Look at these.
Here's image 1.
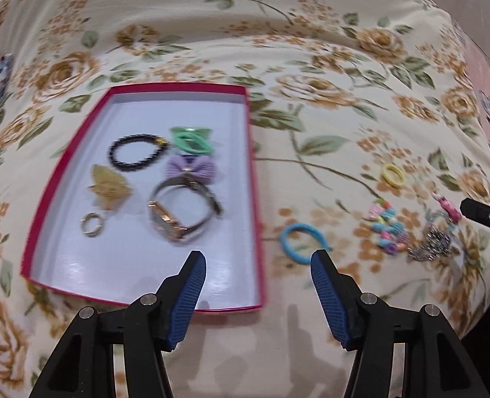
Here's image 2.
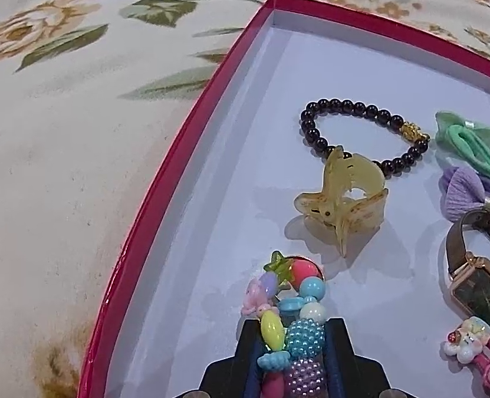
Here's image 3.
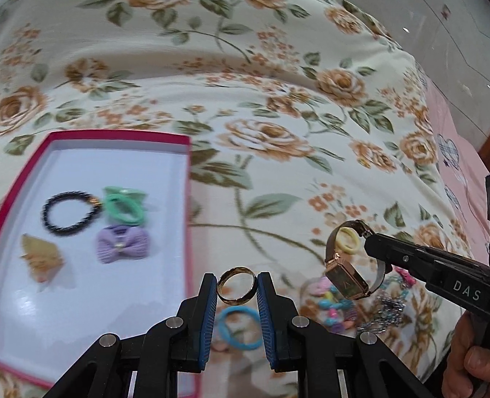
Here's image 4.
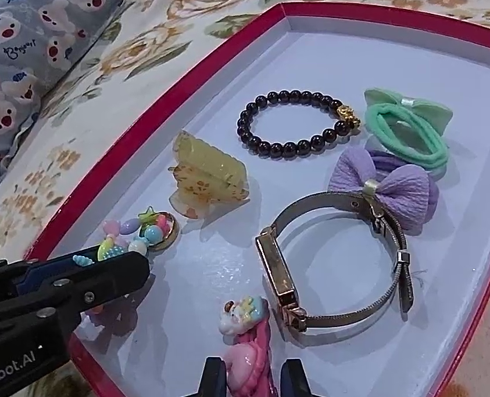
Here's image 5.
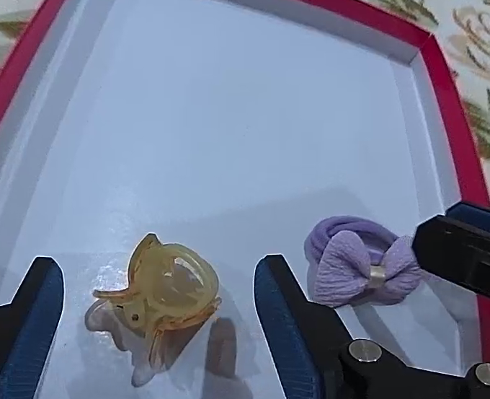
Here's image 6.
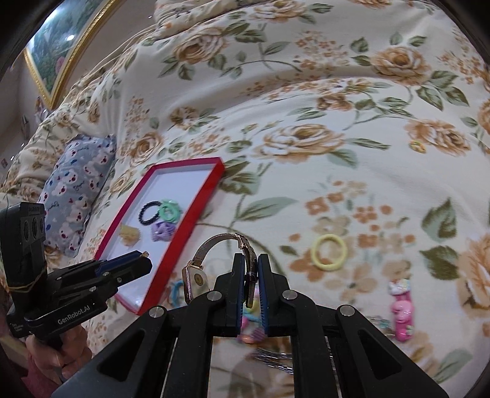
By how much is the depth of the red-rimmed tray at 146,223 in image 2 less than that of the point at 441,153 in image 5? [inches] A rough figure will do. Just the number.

4

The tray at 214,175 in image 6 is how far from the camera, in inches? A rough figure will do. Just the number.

12

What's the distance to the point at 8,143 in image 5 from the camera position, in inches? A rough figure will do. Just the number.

6

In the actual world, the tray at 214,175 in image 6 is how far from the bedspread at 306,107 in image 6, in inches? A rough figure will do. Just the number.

10

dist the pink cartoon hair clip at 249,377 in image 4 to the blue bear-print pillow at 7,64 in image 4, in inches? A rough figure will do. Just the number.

23

